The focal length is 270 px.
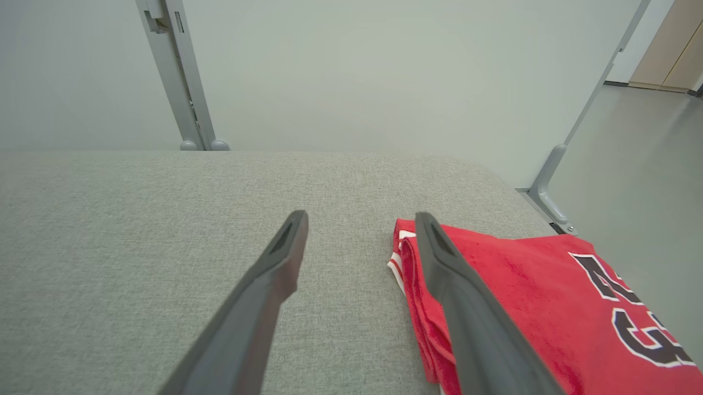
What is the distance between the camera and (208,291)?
0.19 m

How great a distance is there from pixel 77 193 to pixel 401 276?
329mm

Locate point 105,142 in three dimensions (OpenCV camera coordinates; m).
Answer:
(-0.574, -0.127, 0.614)

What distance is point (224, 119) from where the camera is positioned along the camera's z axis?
2.040 ft

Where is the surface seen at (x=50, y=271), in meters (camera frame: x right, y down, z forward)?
(-0.227, 0.057, 0.193)

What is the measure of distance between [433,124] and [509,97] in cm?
20.0

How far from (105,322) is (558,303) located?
0.30 metres

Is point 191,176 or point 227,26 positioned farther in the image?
point 227,26

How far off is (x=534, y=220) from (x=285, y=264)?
1.092 ft

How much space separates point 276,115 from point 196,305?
1.702 ft

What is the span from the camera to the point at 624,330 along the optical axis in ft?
0.59

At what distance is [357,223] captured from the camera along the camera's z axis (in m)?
0.27

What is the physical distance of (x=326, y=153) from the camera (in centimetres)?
39.8

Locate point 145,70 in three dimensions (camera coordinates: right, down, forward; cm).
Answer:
(-41.8, -25.8, 53.8)

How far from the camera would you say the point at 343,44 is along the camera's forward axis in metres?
0.55

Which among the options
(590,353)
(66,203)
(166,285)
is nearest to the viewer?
(590,353)

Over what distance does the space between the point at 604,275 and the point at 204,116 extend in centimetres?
71.6

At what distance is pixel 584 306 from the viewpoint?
17.5cm

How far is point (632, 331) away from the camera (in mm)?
180

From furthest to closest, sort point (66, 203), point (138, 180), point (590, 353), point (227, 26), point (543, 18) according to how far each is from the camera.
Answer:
point (543, 18)
point (227, 26)
point (138, 180)
point (66, 203)
point (590, 353)

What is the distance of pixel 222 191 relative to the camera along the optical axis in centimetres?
28.6

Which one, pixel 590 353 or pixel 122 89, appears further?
pixel 122 89

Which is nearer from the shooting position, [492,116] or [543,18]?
[543,18]
